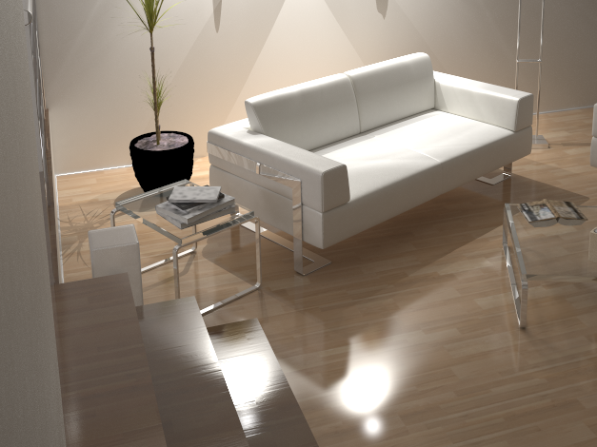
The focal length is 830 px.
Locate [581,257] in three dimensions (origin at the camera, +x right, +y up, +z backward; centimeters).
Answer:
(125, -15, -376)

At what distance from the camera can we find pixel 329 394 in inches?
133

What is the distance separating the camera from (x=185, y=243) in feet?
12.2

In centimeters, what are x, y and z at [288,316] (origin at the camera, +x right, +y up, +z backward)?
(-4, -40, -388)

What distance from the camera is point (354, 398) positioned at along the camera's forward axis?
3352 millimetres

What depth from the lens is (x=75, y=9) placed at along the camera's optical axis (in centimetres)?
505

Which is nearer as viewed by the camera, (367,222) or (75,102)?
(367,222)

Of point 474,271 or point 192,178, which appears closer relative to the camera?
point 474,271

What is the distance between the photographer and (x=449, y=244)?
14.6 ft

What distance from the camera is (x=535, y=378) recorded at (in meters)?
3.42

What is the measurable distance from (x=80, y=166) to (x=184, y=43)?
104 centimetres

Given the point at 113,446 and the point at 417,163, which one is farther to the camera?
the point at 417,163

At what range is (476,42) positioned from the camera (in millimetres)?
5953

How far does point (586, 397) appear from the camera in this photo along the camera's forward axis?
3307 millimetres

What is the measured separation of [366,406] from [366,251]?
122 centimetres

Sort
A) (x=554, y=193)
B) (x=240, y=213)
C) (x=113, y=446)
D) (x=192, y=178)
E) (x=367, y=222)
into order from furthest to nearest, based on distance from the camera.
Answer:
(x=192, y=178), (x=554, y=193), (x=367, y=222), (x=240, y=213), (x=113, y=446)

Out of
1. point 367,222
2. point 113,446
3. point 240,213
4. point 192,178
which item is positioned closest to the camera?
point 113,446

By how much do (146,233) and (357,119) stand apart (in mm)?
1338

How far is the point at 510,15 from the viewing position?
5946 mm

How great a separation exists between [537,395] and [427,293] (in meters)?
0.82

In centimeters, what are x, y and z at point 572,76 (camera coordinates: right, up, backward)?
(213, 112, -632)

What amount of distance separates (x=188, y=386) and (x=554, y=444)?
4.21ft

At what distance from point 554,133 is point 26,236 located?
5.41m
